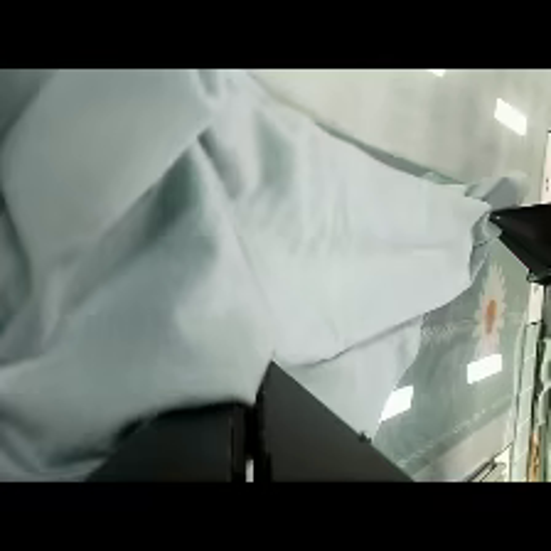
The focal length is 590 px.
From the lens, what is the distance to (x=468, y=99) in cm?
53.5

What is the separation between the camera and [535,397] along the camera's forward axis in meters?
0.838

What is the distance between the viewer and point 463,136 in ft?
1.741

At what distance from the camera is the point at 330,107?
0.355 metres

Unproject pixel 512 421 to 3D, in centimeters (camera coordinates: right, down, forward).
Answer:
(32.3, 17.3, 74.6)

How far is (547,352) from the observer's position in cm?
83.9

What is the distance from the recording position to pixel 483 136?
57.1 cm

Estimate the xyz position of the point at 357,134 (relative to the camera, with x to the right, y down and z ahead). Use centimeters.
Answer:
(6.6, -9.8, 38.2)

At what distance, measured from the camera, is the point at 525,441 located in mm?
803

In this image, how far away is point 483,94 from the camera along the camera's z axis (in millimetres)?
563

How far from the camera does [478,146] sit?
56.4cm

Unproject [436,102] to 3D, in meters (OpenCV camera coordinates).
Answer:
(0.147, -0.149, 0.481)
